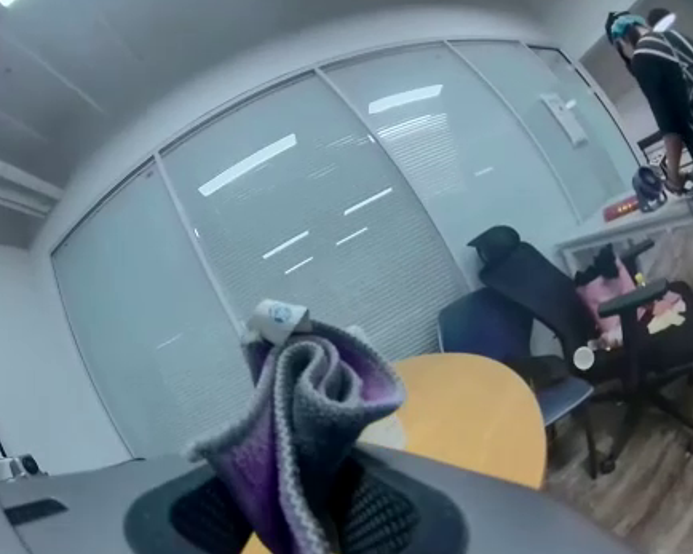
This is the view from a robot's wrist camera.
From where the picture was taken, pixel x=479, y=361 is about 63.3 centimeters away.
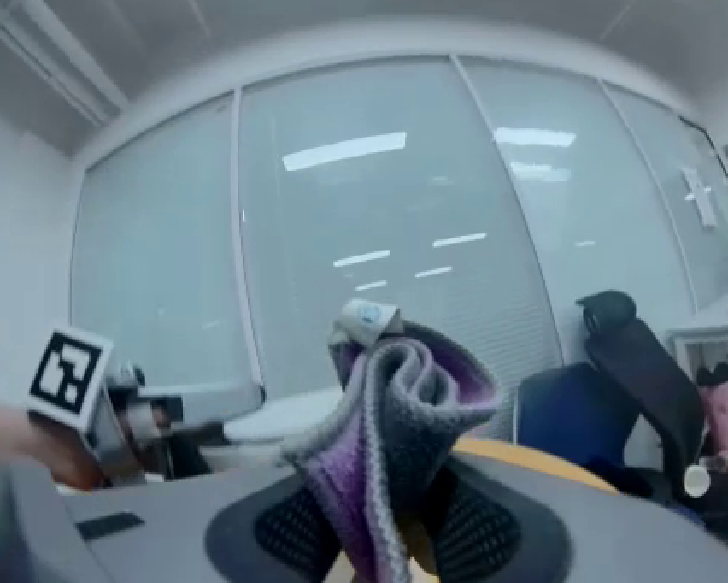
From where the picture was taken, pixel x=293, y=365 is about 84.5 centimeters away.
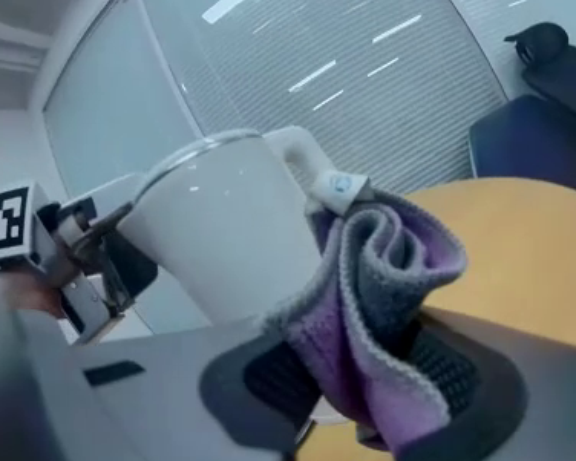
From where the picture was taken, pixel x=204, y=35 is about 76.9 centimeters away.
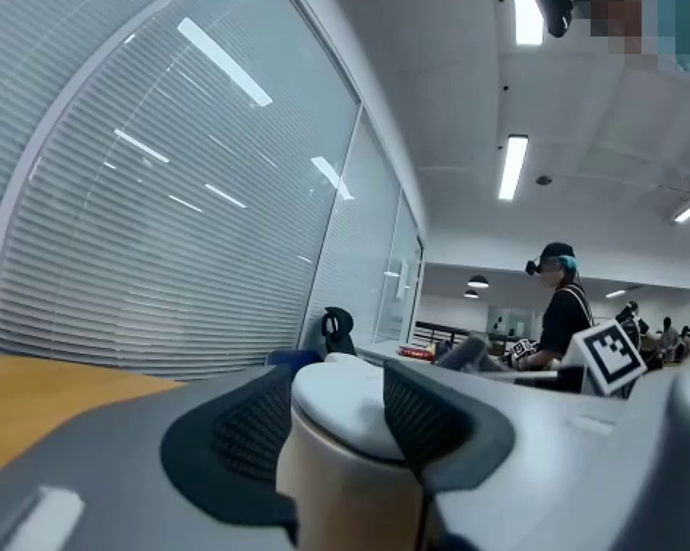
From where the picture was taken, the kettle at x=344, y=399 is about 11.4 centimeters away.
